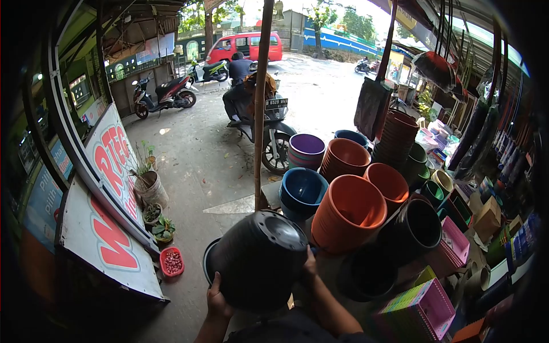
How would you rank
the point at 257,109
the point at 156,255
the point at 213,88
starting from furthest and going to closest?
the point at 213,88
the point at 156,255
the point at 257,109

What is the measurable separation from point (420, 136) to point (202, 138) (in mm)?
3650

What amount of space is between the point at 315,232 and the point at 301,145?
1.996 ft

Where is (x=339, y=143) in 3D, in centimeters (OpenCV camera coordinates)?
(42.2, -19.7, 110.0)

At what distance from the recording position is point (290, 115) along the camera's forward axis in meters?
3.453

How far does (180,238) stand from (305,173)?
1.283 metres

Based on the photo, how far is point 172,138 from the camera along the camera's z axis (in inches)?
103.42

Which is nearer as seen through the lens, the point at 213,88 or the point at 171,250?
the point at 171,250

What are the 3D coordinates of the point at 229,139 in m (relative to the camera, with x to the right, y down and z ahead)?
(-0.713, -0.536, 2.651)

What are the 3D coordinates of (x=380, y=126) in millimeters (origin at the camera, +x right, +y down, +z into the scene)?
(508, -231, 728)

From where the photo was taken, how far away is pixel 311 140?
4.011ft

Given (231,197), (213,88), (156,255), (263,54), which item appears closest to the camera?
(263,54)

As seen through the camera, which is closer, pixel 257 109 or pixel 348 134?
pixel 257 109

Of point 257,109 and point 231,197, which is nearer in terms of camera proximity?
point 257,109

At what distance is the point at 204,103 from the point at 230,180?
8.716 feet

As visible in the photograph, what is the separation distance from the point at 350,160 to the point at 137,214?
185.9cm

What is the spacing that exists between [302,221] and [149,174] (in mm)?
1678

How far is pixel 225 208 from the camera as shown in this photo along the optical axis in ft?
5.719

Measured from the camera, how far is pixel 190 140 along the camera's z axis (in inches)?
100.50

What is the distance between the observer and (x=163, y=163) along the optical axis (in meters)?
2.121

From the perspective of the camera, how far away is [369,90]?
664mm

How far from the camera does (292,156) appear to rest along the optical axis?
3.990 feet

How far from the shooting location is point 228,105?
7.500ft
